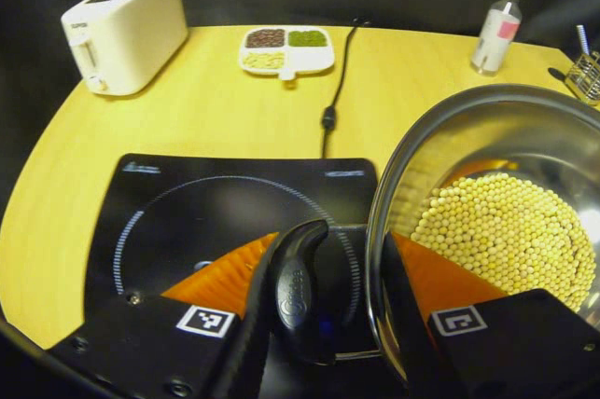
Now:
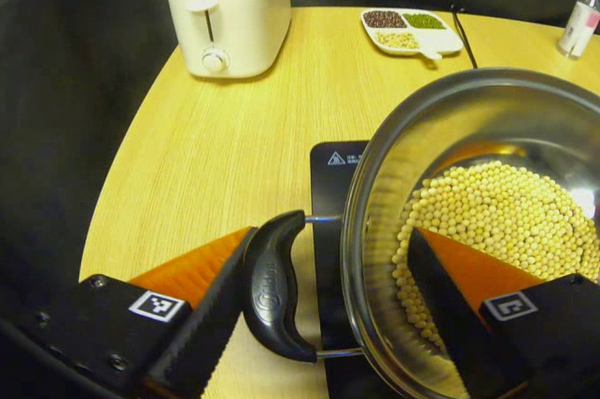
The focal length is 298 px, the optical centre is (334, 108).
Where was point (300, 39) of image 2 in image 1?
[183, 59]
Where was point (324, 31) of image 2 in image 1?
[206, 51]
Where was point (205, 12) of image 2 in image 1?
[85, 45]
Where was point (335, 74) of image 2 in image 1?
[194, 93]
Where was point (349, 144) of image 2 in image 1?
[145, 159]
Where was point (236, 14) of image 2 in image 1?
[105, 46]
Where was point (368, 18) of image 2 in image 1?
[250, 37]
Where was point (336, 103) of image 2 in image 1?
[181, 120]
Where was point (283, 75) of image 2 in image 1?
[155, 93]
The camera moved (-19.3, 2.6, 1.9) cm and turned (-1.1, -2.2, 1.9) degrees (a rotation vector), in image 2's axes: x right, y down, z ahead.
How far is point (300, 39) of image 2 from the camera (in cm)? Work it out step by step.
Same point in image 1: (183, 59)
Lens distortion: too large to triangulate
Estimated depth ≈ 46.0 cm
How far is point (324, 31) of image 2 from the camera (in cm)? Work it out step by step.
Same point in image 1: (206, 51)
Lens distortion: too large to triangulate
Estimated depth ≈ 48.2 cm
